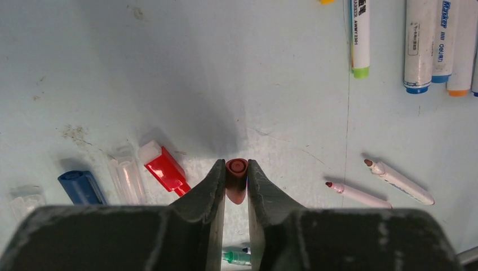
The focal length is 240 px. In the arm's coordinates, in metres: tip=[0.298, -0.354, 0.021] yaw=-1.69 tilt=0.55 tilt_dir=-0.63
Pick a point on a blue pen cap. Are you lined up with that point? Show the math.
Blue pen cap: pixel (76, 180)
Going straight down, the gripper lands at: (236, 164)
Error right in the picture ≈ -0.088 m
Error up in the picture ≈ 0.004 m
Picture right, in the arm's axes = (cos(yaw), sin(yaw)) = (cos(-1.69), sin(-1.69)) = (-0.119, -0.993)
Picture up, in the arm's axes = (-sin(yaw), cos(yaw)) = (0.993, -0.119)
Move = error right × picture right + error up × picture up = -0.088 × (-0.119, -0.993) + 0.004 × (0.993, -0.119) = (0.014, 0.087) m
Target = tip + move = (0.298, -0.354) + (0.014, 0.087) = (0.312, -0.267) m
Length of the move = √(0.014² + 0.087²) = 0.088 m
Lined up (within 0.02 m)? 0.088 ≥ 0.02, so no
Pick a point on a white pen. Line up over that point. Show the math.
White pen: pixel (380, 169)
Going straight down, the gripper lands at: (236, 164)
Error right in the picture ≈ 0.122 m
Error up in the picture ≈ -0.028 m
Picture right, in the arm's axes = (cos(yaw), sin(yaw)) = (cos(-1.69), sin(-1.69)) = (-0.119, -0.993)
Picture up, in the arm's axes = (-sin(yaw), cos(yaw)) = (0.993, -0.119)
Move = error right × picture right + error up × picture up = 0.122 × (-0.119, -0.993) + (-0.028) × (0.993, -0.119) = (-0.042, -0.118) m
Target = tip + move = (0.298, -0.354) + (-0.042, -0.118) = (0.256, -0.472) m
Length of the move = √((-0.042)² + (-0.118)²) = 0.125 m
Lined up already (within 0.02 m)? 0.125 ≥ 0.02, so no
